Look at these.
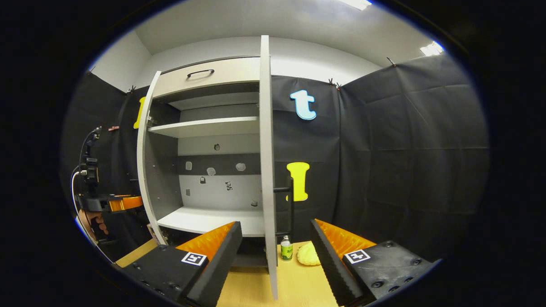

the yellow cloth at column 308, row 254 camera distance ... 0.46 metres
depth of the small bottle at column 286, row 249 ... 0.51 metres
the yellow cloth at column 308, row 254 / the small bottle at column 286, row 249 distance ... 0.12 metres
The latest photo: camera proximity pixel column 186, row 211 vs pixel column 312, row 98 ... Pixel column 186, row 211
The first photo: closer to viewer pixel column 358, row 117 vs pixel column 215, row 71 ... Pixel column 215, row 71
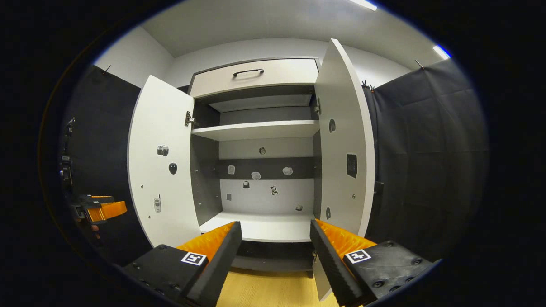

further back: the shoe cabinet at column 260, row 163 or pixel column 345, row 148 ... The shoe cabinet at column 260, row 163
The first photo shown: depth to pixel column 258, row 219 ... 0.54 metres
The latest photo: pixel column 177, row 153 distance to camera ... 0.37 metres
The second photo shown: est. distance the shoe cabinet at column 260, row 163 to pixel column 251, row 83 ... 0.42 metres
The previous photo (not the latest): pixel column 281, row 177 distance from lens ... 0.84 metres
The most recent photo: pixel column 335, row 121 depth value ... 0.28 metres
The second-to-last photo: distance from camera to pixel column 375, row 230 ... 0.53 metres
